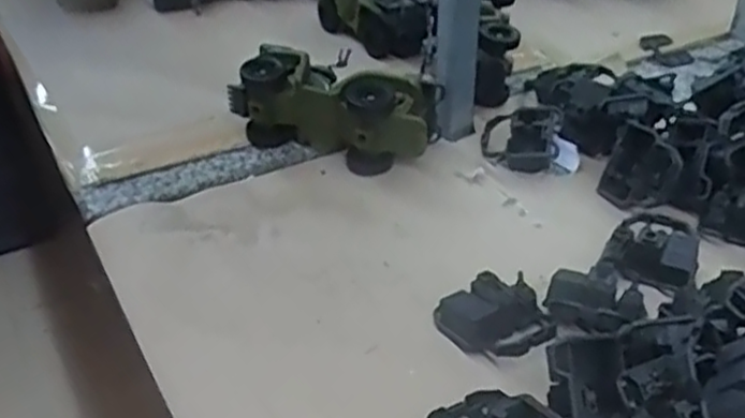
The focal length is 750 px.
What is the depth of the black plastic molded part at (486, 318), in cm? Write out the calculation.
Endpoints: (434, 318), (550, 318)
Physical size: about 8.1 cm
Size in pixels = 550 - 434 = 116 px
Distance from the camera = focal length * physical size / size in pixels = 750 * 8.1 / 116 = 52.4 cm
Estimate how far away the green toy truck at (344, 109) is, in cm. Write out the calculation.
Endpoints: (227, 87), (435, 133)
Physical size: about 21.2 cm
Size in pixels = sqrt((435 - 227)^2 + (133 - 87)^2) = 213 px
Distance from the camera = focal length * physical size / size in pixels = 750 * 21.2 / 213 = 74.6 cm
